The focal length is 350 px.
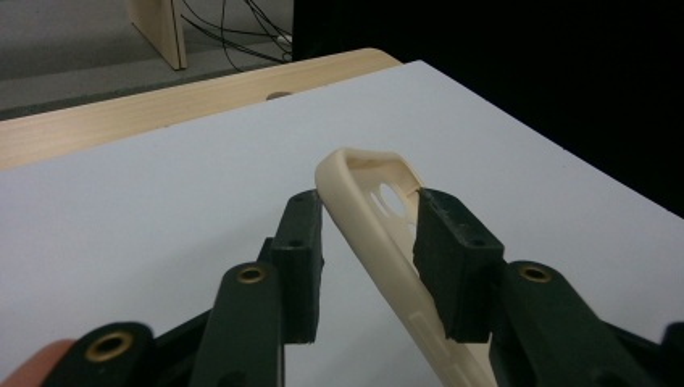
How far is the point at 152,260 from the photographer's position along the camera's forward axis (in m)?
0.237

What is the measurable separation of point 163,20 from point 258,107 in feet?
4.596

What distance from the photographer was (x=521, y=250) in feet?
1.018

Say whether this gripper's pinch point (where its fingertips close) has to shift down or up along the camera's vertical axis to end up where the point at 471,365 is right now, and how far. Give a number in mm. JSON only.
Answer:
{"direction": "down", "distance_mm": 38}

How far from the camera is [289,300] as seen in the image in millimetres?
78

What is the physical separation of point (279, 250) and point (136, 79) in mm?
1715

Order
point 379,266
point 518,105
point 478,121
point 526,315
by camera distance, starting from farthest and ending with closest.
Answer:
point 518,105 → point 478,121 → point 379,266 → point 526,315

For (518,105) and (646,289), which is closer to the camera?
(646,289)

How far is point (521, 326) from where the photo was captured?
0.204ft

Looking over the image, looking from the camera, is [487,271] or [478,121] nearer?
[487,271]

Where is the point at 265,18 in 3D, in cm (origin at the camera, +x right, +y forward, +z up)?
(-39.3, 184.3, 92.8)

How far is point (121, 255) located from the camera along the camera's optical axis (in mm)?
235

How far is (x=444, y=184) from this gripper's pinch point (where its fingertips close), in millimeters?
260

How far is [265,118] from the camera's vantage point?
371mm

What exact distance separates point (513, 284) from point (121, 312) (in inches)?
8.85

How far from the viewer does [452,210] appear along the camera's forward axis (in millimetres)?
93

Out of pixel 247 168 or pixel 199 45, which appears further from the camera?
pixel 199 45

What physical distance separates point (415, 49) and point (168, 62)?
1.131 metres

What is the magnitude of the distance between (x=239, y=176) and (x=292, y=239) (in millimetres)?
241

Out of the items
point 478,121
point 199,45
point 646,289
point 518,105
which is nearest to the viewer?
point 646,289

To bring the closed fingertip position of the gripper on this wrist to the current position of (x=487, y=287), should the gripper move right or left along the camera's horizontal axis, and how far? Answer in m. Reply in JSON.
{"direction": "right", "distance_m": 0.023}

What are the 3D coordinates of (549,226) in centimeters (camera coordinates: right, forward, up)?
(20.4, 33.8, -3.2)

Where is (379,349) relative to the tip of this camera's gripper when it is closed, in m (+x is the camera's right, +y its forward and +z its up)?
(0.015, 0.113, -0.095)

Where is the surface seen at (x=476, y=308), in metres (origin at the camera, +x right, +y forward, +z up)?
(0.032, 0.080, -0.027)

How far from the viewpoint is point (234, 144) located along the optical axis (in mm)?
334

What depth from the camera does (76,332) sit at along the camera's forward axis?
197 millimetres

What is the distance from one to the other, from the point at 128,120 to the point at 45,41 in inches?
67.93
